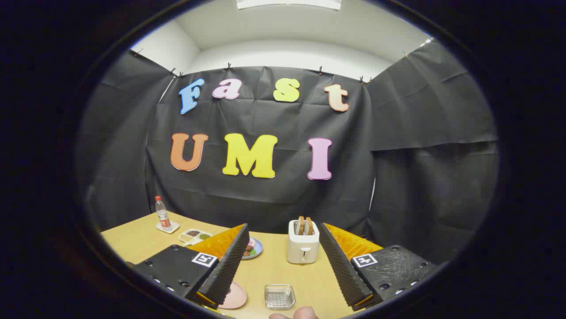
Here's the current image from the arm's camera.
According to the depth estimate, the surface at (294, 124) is 90.3 cm from the camera.
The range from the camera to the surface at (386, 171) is 73.3 cm.
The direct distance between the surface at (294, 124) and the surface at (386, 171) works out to 69.6 cm.
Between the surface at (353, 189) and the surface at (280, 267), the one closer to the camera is the surface at (280, 267).
